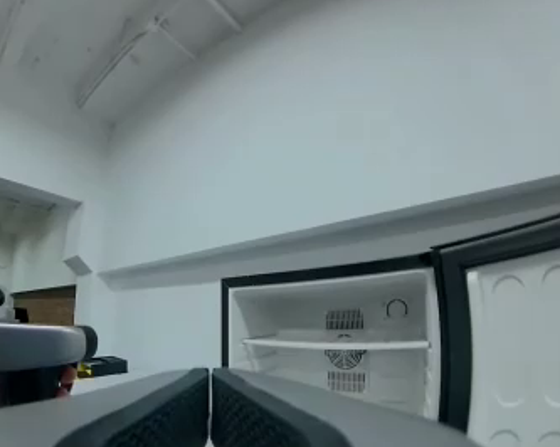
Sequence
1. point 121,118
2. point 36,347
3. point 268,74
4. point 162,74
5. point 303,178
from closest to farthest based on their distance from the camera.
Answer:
point 36,347
point 303,178
point 268,74
point 162,74
point 121,118

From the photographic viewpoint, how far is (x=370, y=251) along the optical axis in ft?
3.325

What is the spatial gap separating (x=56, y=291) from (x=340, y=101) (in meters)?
3.905

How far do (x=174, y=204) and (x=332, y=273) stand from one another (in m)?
1.304

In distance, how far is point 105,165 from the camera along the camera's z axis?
2148 mm

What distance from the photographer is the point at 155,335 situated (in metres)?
1.427

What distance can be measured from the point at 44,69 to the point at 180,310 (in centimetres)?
266.7

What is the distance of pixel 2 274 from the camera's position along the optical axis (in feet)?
10.837

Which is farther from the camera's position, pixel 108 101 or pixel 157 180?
pixel 108 101

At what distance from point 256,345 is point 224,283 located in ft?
0.556

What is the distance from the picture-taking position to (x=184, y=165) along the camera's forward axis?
5.024ft

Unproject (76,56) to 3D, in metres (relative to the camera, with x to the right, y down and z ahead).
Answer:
(-1.728, -1.631, 1.618)

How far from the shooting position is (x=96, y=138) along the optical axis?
6.933ft

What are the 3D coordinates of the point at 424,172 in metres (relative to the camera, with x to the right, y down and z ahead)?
(0.526, -0.186, 0.908)

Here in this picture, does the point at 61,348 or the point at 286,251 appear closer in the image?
the point at 61,348

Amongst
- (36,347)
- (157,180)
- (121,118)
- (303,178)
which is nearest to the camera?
(36,347)

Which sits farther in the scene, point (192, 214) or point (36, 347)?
point (192, 214)

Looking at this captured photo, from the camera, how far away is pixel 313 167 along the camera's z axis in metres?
1.115

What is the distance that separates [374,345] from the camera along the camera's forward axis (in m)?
0.408

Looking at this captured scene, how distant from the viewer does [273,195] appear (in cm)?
117.1

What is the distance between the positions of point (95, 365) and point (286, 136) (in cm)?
166.8

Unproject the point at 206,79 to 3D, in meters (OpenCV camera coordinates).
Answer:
(-0.481, -1.054, 1.665)

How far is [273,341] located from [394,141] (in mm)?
870
